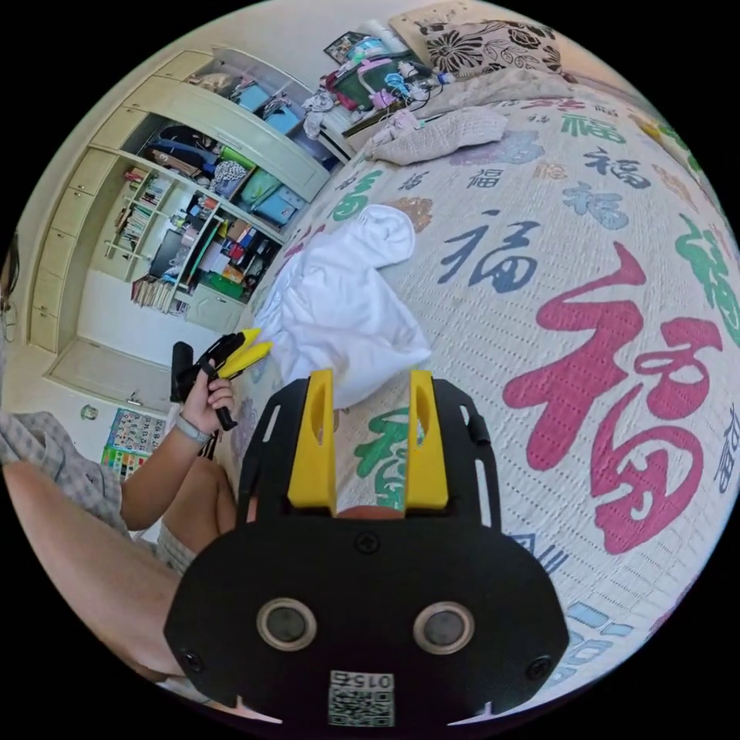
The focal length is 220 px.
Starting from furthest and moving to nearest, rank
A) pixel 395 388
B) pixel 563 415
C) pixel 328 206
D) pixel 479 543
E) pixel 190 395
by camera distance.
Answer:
1. pixel 328 206
2. pixel 190 395
3. pixel 395 388
4. pixel 563 415
5. pixel 479 543

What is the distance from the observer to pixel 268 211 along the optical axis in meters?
1.455

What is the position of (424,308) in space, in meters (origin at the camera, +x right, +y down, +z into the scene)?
(0.047, -0.059, 0.185)

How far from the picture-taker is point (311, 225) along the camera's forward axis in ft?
1.514

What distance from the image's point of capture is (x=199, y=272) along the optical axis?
1454 mm

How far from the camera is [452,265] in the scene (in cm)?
18.0

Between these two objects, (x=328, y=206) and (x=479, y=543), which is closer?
(x=479, y=543)

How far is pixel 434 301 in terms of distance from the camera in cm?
18.1

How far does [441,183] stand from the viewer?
226mm

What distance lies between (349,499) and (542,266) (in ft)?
0.843

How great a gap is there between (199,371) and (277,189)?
6.323 feet

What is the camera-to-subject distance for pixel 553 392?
107 mm

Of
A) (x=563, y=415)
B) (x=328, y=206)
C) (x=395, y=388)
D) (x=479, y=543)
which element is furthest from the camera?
(x=328, y=206)

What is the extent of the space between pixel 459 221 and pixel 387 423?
22.1 centimetres

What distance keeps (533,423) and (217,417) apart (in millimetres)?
409

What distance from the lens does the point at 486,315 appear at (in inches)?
5.82

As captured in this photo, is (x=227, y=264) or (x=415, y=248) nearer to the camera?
(x=415, y=248)

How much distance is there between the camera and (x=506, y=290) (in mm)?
141

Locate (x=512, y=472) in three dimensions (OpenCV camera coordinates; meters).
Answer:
(0.088, 0.061, 0.110)

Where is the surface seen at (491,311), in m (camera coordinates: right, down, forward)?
(0.091, -0.048, 0.146)

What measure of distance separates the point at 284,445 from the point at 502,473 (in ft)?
0.415

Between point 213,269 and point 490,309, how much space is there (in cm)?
226.5
